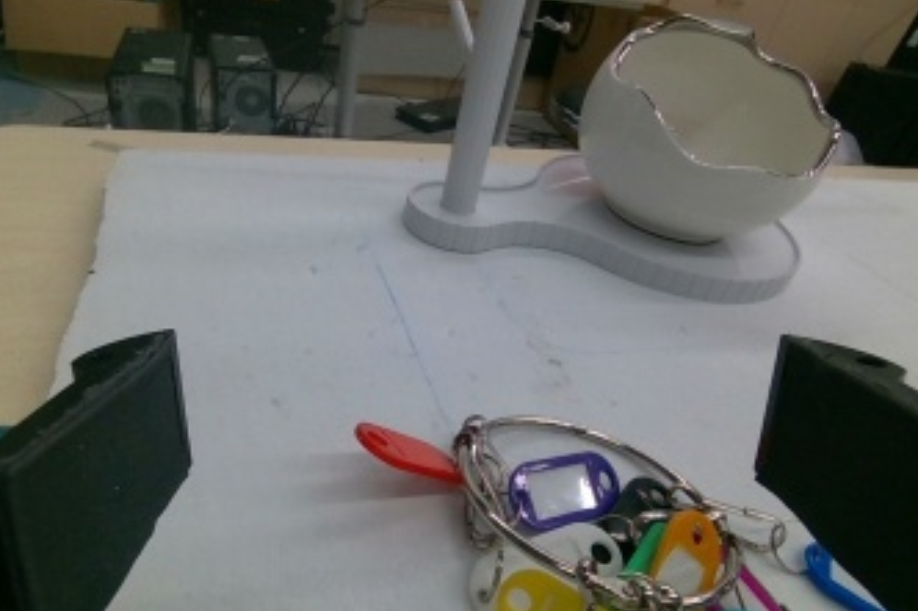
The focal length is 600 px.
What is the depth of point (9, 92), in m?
2.013
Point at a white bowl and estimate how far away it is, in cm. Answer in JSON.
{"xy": [706, 125], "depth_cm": 38.8}
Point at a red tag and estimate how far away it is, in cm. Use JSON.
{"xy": [413, 454], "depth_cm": 18.7}
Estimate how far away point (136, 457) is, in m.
0.075
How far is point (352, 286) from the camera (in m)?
0.288
